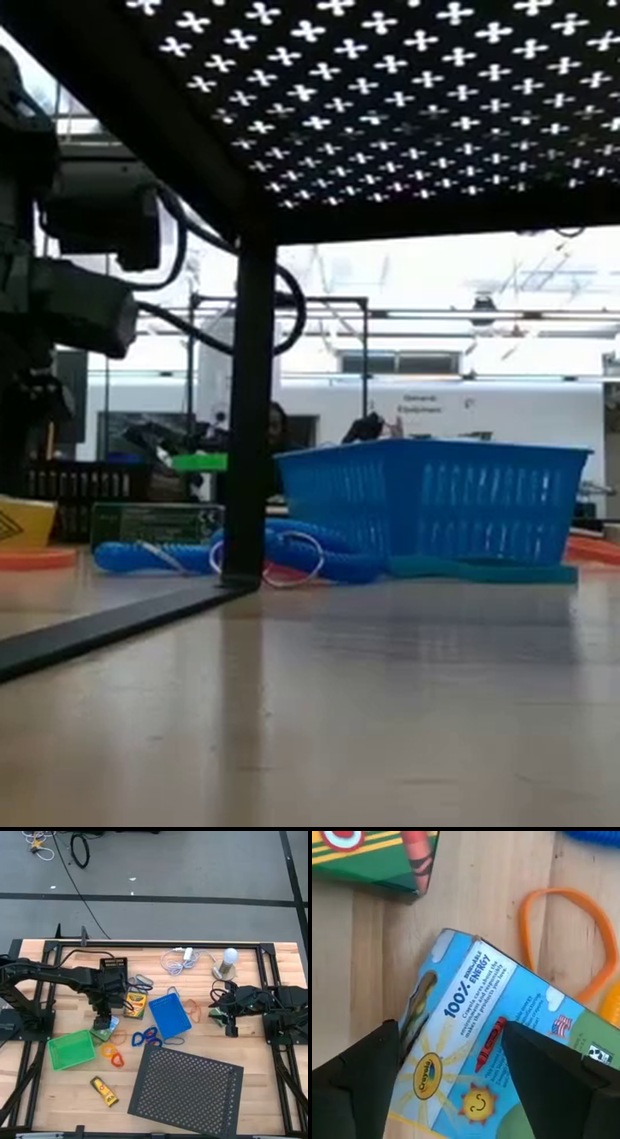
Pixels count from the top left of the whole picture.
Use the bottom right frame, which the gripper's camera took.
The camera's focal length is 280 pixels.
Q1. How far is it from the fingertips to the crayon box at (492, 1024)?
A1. 0.6 inches

